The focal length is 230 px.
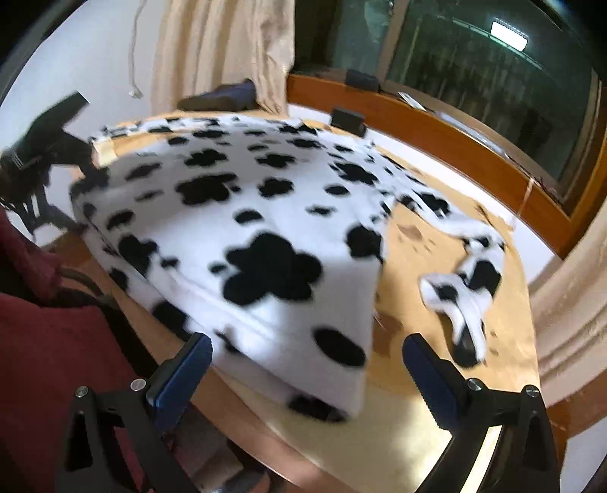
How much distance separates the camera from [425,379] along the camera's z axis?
8.0 cm

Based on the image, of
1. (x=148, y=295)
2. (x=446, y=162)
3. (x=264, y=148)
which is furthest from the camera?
(x=446, y=162)

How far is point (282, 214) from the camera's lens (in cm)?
24.6

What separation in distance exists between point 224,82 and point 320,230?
101.4cm

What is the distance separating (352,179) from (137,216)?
314mm

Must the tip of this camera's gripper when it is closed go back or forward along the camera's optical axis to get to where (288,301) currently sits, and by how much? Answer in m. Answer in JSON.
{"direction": "forward", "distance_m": 0.040}

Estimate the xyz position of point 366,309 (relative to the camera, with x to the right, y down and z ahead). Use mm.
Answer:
(46, 34, 174)

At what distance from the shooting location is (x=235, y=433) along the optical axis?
11.9 cm

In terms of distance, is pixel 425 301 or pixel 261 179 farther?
pixel 261 179

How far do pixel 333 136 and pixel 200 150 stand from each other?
31.9cm

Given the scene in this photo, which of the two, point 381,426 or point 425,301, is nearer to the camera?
point 381,426

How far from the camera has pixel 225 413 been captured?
12.7 centimetres

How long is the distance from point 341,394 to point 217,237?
6.59 inches

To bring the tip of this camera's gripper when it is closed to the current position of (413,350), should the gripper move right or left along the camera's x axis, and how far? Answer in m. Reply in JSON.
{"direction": "right", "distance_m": 0.047}

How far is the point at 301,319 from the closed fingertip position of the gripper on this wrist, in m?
0.03

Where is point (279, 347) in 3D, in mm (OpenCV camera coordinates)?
(-18, 54, 145)

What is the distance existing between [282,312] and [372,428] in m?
0.11

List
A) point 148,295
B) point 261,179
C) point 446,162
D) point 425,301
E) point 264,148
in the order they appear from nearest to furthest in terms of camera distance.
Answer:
point 148,295 < point 425,301 < point 261,179 < point 264,148 < point 446,162

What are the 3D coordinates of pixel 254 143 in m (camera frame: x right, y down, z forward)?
(-0.100, -0.233, 0.405)

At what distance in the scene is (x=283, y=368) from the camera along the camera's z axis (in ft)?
0.46

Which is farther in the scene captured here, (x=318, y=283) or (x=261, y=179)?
(x=261, y=179)

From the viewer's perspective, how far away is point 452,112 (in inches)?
19.82

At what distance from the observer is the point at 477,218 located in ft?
1.47

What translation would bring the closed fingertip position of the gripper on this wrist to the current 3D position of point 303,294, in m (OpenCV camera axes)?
(-0.003, -0.014, 0.046)

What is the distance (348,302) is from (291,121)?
1.879 feet

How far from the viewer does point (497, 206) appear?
500 millimetres

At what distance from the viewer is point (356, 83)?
0.53 meters
